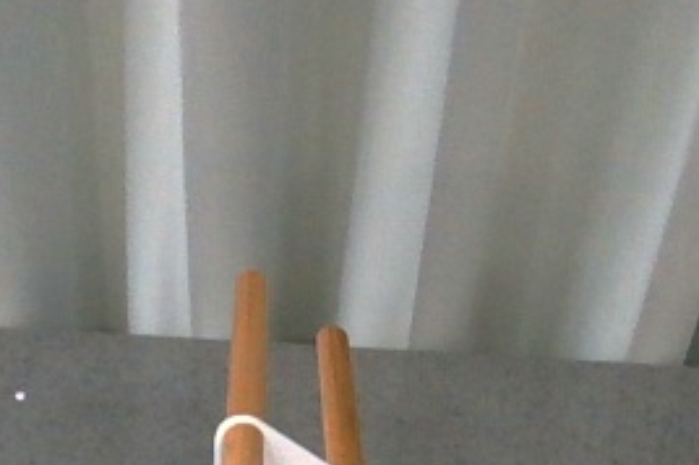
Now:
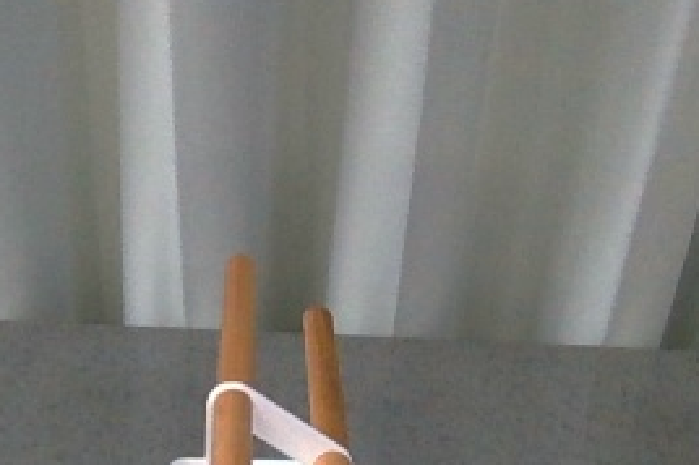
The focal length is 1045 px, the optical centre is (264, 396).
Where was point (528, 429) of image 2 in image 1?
[548, 451]
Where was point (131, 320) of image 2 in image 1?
[135, 328]
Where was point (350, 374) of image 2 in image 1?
[363, 391]
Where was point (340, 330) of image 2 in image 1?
[354, 345]
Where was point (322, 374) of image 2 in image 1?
[337, 402]
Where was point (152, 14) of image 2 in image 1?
[161, 12]
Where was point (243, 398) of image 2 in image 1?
[255, 432]
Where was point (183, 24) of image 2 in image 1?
[193, 23]
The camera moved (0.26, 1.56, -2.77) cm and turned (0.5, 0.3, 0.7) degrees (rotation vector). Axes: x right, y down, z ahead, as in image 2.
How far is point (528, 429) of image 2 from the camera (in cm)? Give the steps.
Match in image 1: (548, 451)
Lens distortion: small
Corrected for the turn = (548, 451) rotated by (-0.5, -0.3, -0.7) degrees = (543, 457)
Shift in y = 457 - 429 = 28 px
Pixels from centre = 457 - 396 = 61 px
Depth = (focal length * move down - pixels from centre * move ahead) / shift = (1045 * 1.56 - 61 * (-2.77)) / 28 = (1630.2 - (-168.97)) / 28 = 1799.17 / 28 = 64.3 cm
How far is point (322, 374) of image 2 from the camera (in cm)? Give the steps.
Match in image 1: (337, 402)
Lens distortion: small
Corrected for the turn = (337, 402) rotated by (-0.5, -0.3, -0.7) degrees = (332, 410)
Shift in y = 410 - 374 = 36 px
Pixels from centre = 410 - 396 = 14 px
Depth = (focal length * move down - pixels from centre * move ahead) / shift = (1045 * 1.56 - 14 * (-2.77)) / 36 = (1630.2 - (-38.78)) / 36 = 1668.98 / 36 = 46.4 cm
